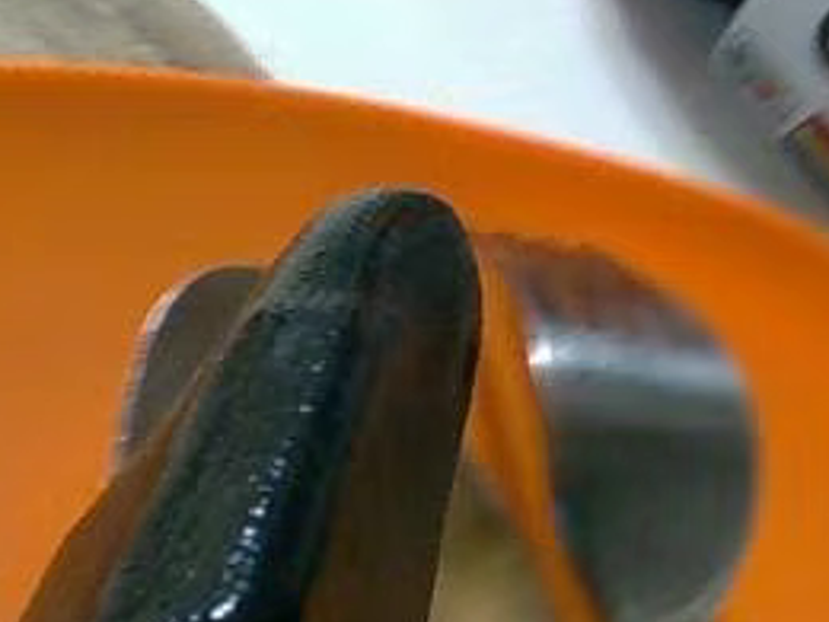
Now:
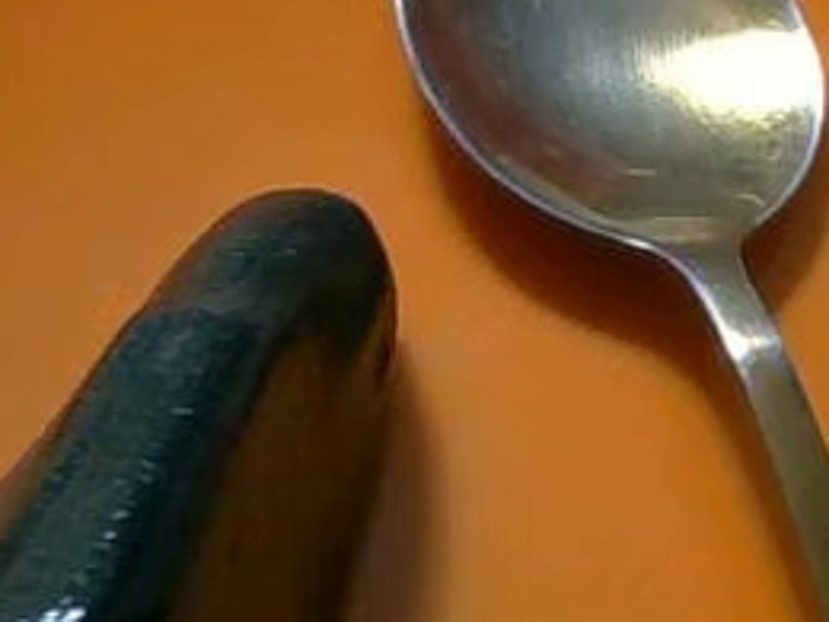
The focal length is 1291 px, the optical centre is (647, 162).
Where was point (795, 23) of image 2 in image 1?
hidden
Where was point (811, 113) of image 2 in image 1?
hidden
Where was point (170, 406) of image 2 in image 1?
on the gripper
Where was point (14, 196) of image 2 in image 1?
out of view
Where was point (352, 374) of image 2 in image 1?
on the gripper
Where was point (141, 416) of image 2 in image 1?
on the gripper
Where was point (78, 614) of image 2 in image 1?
on the gripper
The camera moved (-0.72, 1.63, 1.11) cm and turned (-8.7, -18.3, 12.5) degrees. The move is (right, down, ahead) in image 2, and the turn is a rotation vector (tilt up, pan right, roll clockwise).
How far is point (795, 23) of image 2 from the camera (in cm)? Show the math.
Same point in image 1: hidden, so can't triangulate
Estimated depth: about 12.4 cm
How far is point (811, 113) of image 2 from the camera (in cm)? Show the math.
Same point in image 1: hidden, so can't triangulate
Estimated depth: about 11.9 cm
